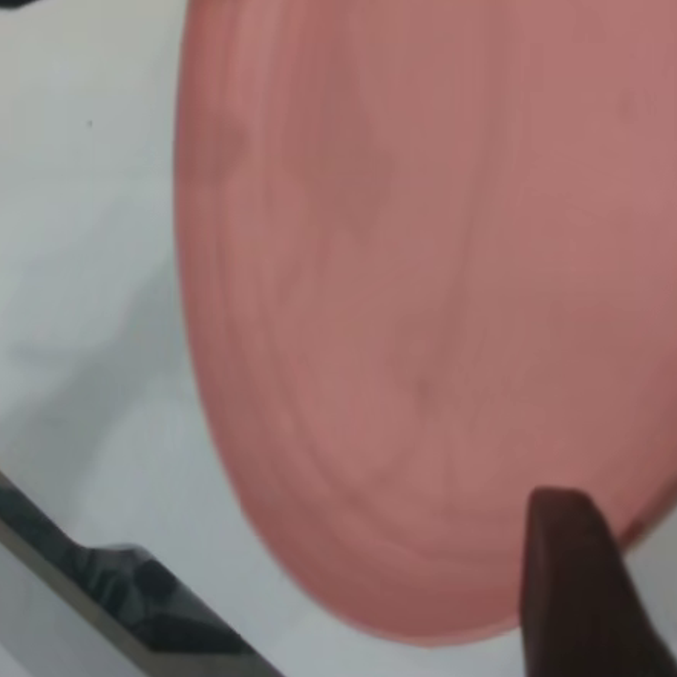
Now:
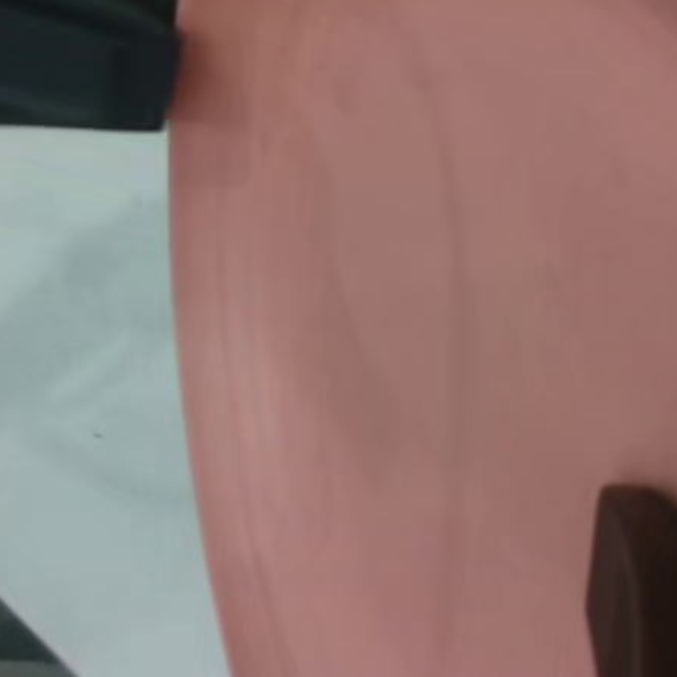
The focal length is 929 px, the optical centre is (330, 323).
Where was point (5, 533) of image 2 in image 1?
[180, 526]
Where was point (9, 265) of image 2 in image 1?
[166, 278]
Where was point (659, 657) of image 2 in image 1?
on the gripper
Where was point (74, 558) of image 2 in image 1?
[246, 547]
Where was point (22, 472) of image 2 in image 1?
[192, 469]
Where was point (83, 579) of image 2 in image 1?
[256, 567]
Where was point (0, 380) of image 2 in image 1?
[165, 385]
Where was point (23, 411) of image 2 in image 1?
[189, 413]
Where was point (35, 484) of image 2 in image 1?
[205, 480]
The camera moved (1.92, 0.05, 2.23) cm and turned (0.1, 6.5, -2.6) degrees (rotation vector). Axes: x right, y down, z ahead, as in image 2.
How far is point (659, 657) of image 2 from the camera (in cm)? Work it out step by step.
Match in image 1: it moves with the camera, so can't triangulate
Depth by eye ≈ 8.6 cm
